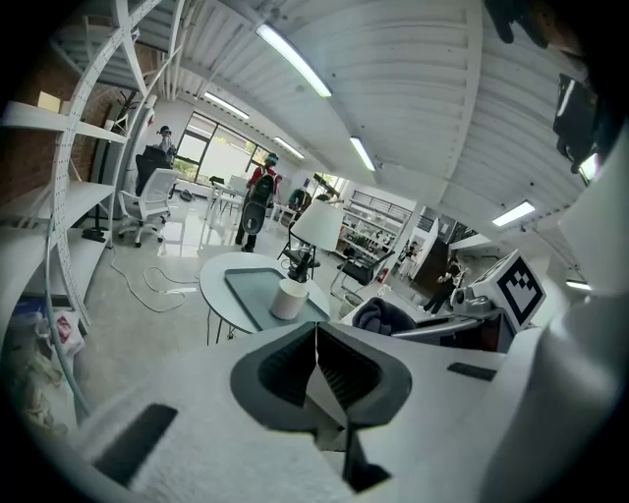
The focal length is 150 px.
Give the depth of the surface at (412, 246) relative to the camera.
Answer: I'd say 4.430 meters.
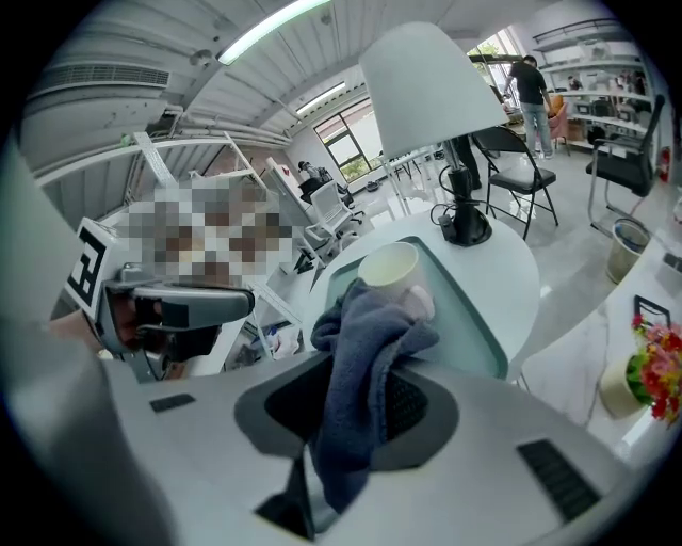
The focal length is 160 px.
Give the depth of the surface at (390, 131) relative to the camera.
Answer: I'd say 0.183 meters.
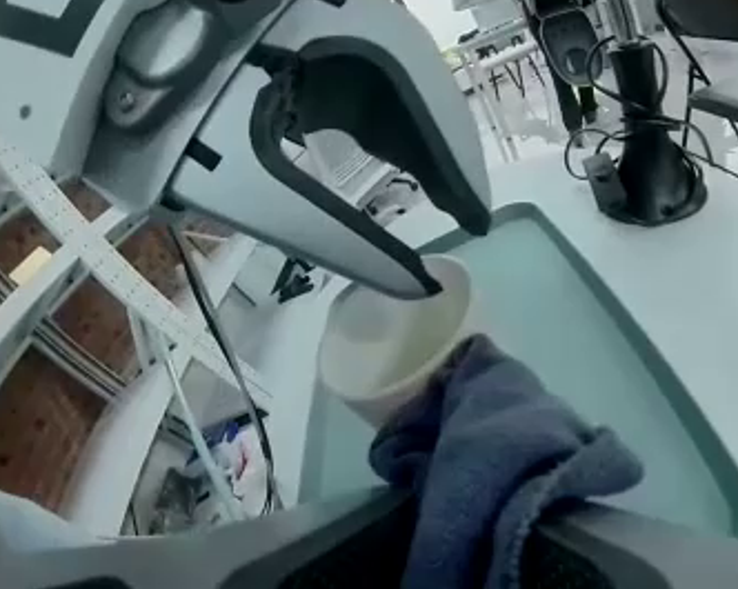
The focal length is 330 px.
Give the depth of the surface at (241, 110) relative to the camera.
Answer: I'd say 0.099 meters.
